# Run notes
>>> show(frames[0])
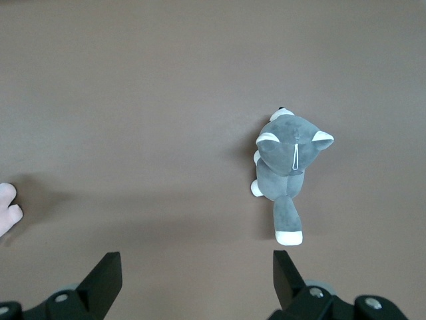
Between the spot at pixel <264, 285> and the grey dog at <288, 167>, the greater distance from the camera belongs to the spot at pixel <264, 285>.
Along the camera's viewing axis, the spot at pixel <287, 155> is 18.3 in out.
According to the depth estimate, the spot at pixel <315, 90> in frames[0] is 23.9 in from the camera.
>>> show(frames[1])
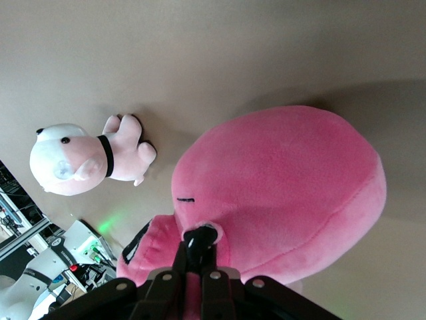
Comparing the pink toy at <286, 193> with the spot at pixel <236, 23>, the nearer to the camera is the pink toy at <286, 193>.
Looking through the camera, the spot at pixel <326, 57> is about 9.3 in away.
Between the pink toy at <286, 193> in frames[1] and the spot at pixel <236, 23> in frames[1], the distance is 7.4 in.
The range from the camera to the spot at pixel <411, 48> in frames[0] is 23.9 in.
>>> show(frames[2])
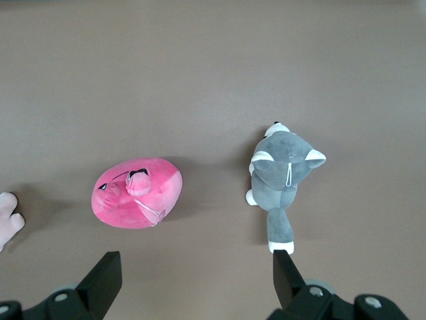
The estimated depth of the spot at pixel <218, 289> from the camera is 25.7 in.
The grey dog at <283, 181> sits 19.3 in from the camera.
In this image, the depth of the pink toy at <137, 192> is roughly 17.0 in.
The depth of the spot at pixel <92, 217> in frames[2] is 24.6 in.
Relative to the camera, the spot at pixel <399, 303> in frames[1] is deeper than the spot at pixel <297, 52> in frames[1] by 4.2 in.
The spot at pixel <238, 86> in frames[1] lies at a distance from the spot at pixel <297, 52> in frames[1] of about 3.1 in.
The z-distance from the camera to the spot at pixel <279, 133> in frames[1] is 8.3 in.
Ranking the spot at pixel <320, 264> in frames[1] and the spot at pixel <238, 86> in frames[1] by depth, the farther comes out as the spot at pixel <238, 86> in frames[1].
